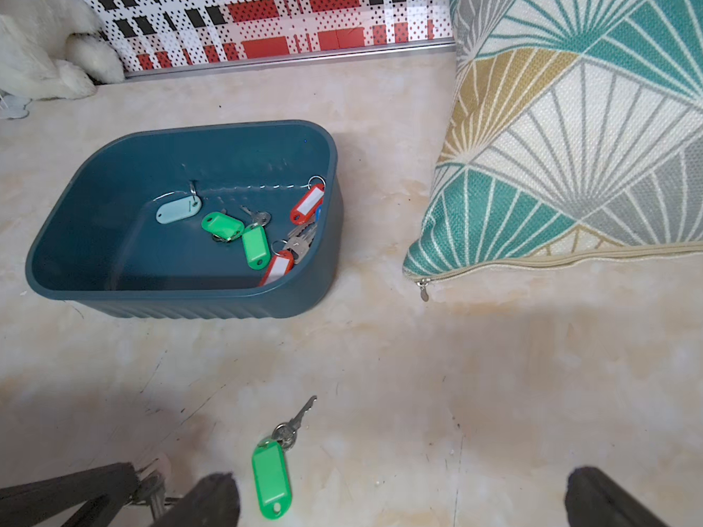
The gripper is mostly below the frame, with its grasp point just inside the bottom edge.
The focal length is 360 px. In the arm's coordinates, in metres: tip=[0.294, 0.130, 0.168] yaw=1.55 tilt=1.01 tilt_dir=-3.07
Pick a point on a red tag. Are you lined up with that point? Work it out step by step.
Red tag: pixel (301, 214)
Spot straight below the gripper: (432, 516)
Offset right in the picture ~ -0.118 m
Offset up in the picture ~ 0.236 m
Picture right, in the arm's axes = (cos(yaw), sin(yaw)) = (cos(1.55), sin(1.55)) = (0.021, 1.000)
Picture up, in the arm's axes = (-sin(yaw), cos(yaw)) = (-1.000, 0.021)
Move = offset right * picture right + offset up * picture up = -0.118 * (0.021, 1.000) + 0.236 * (-1.000, 0.021) = (-0.238, -0.113) m
Goal = tip + move = (0.294, 0.130) + (-0.238, -0.113) = (0.056, 0.017) m
Length of the move = sqrt((-0.238)**2 + (-0.113)**2) = 0.263 m
Lined up (within 0.02 m)? 0.263 >= 0.02, so no
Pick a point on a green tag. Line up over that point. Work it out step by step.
Green tag: pixel (270, 456)
Spot straight below the gripper: (432, 516)
Offset right in the picture ~ -0.115 m
Offset up in the picture ~ 0.033 m
Picture right, in the arm's axes = (cos(yaw), sin(yaw)) = (cos(1.55), sin(1.55)) = (0.021, 1.000)
Picture up, in the arm's axes = (-sin(yaw), cos(yaw)) = (-1.000, 0.021)
Move = offset right * picture right + offset up * picture up = -0.115 * (0.021, 1.000) + 0.033 * (-1.000, 0.021) = (-0.035, -0.114) m
Goal = tip + move = (0.294, 0.130) + (-0.035, -0.114) = (0.259, 0.016) m
Length of the move = sqrt((-0.035)**2 + (-0.114)**2) = 0.119 m
Lined up before moving (within 0.02 m)? 0.119 >= 0.02, so no
